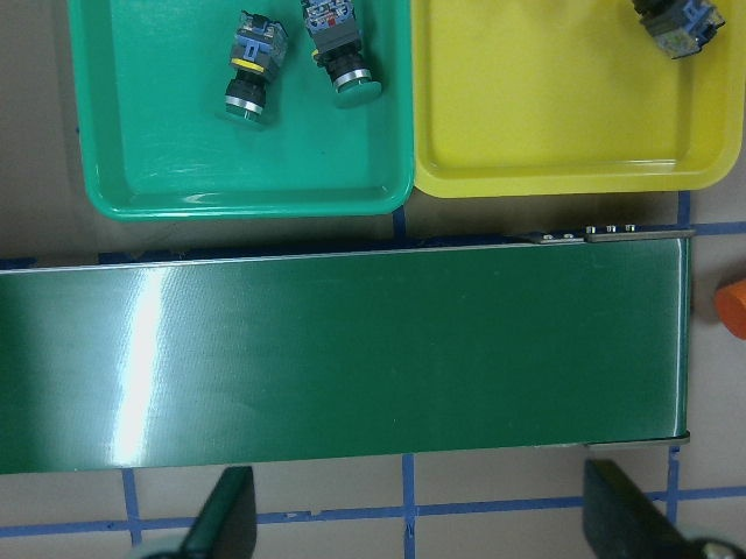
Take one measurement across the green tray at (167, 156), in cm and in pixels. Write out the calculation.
True span ~ 25.0 cm
Edges: (78, 110), (411, 102)
Span in the image = sqrt((411 - 78)**2 + (110 - 102)**2) = 333 px
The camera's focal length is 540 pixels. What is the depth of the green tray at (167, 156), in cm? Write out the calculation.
Distance = focal length * true span / span in the image = 540 * 25.0 / 333 = 40.5 cm
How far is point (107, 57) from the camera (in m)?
0.414
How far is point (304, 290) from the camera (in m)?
0.384
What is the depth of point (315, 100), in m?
0.428
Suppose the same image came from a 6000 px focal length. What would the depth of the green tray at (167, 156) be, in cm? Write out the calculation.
Distance = focal length * true span / span in the image = 6000 * 25.0 / 333 = 450.5 cm
